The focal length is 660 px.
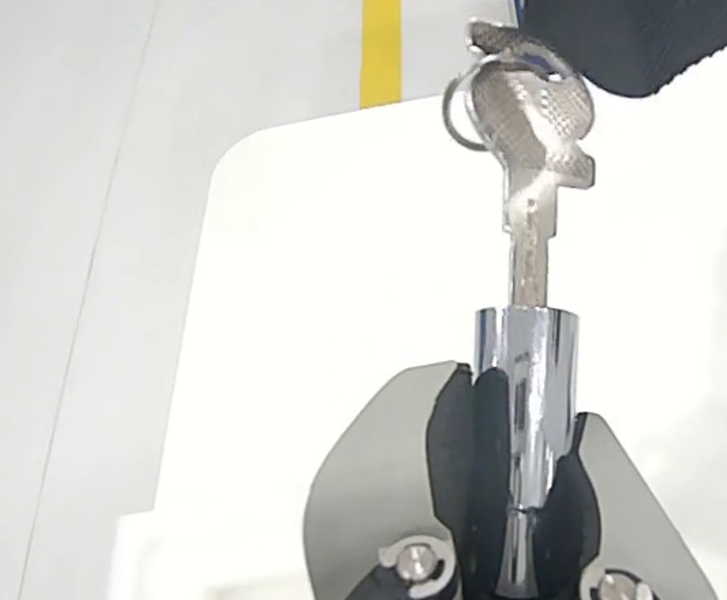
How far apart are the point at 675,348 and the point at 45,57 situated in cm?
222.5

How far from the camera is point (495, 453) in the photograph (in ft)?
0.339

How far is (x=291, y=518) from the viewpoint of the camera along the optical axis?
0.394 meters

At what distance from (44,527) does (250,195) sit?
0.944m

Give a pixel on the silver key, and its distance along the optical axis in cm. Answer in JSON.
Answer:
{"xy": [539, 120], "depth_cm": 12.4}

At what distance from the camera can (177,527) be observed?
41.3 cm

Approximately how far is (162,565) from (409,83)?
4.595 feet

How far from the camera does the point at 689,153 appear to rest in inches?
19.10

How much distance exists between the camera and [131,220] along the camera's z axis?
166.3 cm

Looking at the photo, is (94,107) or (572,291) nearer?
(572,291)

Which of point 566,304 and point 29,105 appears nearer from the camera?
point 566,304

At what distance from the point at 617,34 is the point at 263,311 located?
43.0 centimetres

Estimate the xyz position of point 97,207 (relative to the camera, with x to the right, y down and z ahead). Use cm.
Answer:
(-60.0, -20.1, 172.6)

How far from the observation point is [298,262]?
0.550m

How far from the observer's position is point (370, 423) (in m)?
0.109

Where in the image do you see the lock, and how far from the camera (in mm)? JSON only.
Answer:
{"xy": [528, 378], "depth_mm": 106}

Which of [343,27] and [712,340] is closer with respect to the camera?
[712,340]

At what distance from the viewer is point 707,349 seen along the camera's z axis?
390 mm

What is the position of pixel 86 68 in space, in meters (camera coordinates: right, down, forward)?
(-0.737, -0.616, 2.100)
